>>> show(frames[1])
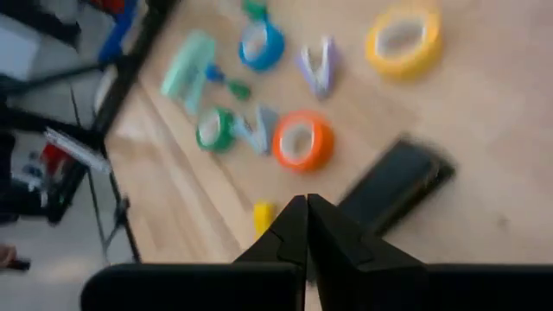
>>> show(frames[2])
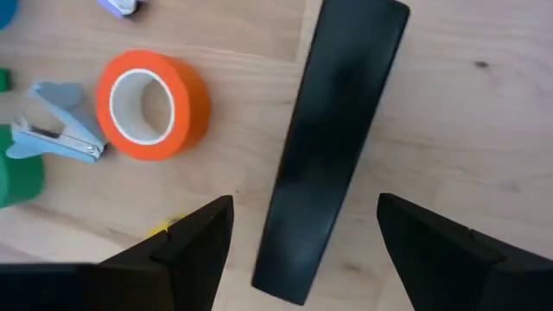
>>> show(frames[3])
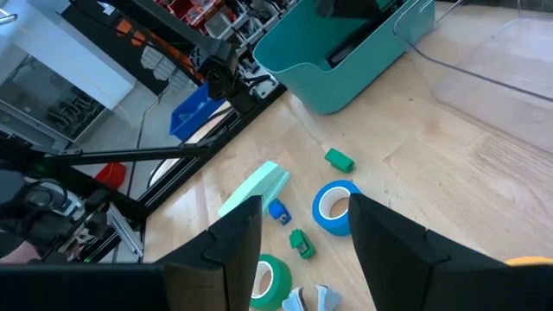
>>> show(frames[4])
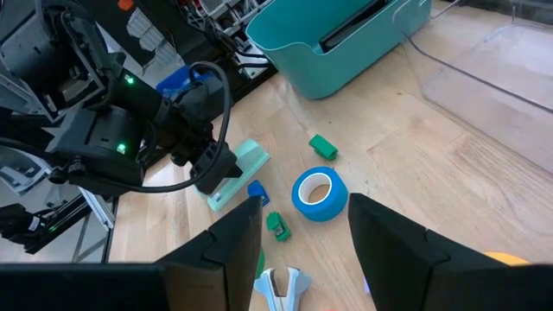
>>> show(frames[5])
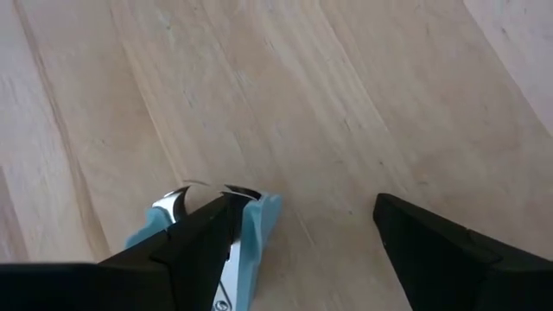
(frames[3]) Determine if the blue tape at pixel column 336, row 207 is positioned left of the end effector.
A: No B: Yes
A

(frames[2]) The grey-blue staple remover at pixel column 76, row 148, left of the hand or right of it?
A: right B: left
B

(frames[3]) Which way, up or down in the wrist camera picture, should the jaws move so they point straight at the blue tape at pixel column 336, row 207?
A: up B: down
B

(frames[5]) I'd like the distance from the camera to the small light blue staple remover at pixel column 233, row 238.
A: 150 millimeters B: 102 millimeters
B

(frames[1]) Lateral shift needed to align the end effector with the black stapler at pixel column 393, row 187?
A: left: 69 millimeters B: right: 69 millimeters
B

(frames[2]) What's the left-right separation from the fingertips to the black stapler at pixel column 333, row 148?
right: 11 millimeters

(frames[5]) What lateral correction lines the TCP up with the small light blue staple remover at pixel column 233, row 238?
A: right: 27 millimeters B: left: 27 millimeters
B

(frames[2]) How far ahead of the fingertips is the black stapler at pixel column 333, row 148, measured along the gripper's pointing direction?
9 millimeters

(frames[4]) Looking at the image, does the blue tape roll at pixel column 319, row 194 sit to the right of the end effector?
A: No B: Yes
B

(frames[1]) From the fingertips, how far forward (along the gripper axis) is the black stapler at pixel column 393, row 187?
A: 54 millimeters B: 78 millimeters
B

